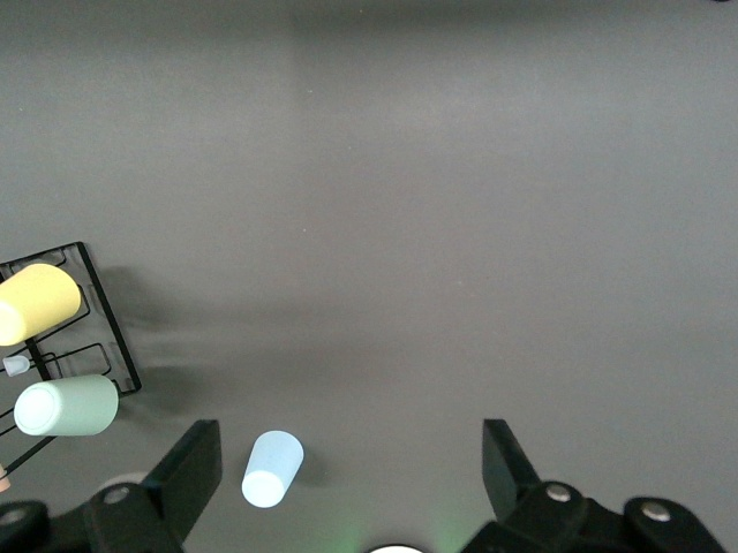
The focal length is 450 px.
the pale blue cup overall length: 105 millimeters
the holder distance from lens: 629 millimeters
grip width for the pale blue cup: 66 millimeters
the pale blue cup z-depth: 589 millimeters
